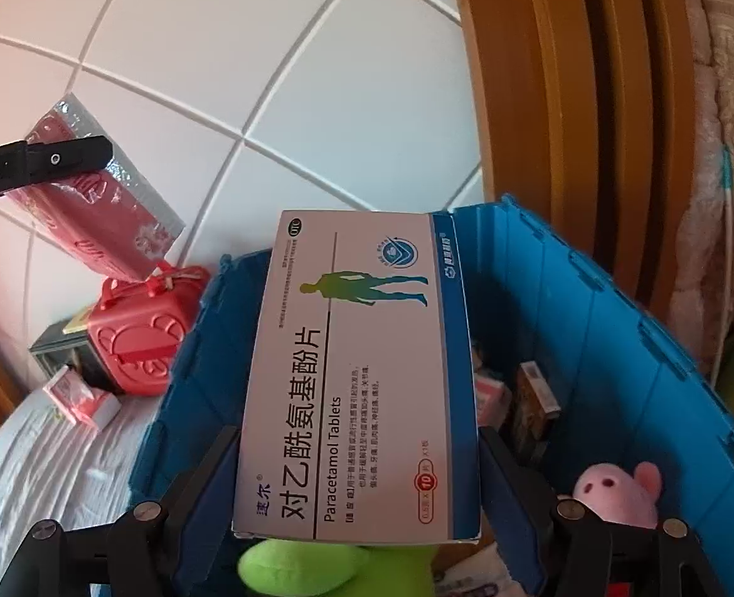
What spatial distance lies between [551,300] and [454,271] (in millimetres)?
310

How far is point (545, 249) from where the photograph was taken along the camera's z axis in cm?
39.5

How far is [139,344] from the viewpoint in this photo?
663 millimetres

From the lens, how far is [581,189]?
61.1 cm

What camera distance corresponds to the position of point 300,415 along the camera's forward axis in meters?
0.108

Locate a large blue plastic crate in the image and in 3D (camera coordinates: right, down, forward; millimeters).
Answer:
(606, 341), at (212, 34, 294)

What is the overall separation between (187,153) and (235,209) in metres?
0.157

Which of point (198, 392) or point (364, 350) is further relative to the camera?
point (198, 392)

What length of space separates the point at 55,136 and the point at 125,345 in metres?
0.652

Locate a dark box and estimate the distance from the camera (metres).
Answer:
(54,350), 0.709 metres

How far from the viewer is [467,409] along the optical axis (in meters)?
0.110

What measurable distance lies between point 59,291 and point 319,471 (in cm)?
104.9

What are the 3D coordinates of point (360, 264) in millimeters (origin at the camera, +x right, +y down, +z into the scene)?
(-2, -12, 137)

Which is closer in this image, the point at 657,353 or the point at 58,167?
the point at 58,167

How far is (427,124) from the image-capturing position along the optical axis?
69.1 centimetres

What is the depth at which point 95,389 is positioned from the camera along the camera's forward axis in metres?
0.714

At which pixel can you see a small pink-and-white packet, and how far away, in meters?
(79, 400), 0.697 meters

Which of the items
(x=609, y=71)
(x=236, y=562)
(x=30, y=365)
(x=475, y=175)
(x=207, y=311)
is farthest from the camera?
(x=30, y=365)

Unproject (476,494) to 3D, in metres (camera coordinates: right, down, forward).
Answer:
(0.031, 0.054, 0.096)

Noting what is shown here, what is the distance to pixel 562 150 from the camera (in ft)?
1.896

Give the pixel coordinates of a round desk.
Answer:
(35, 485)
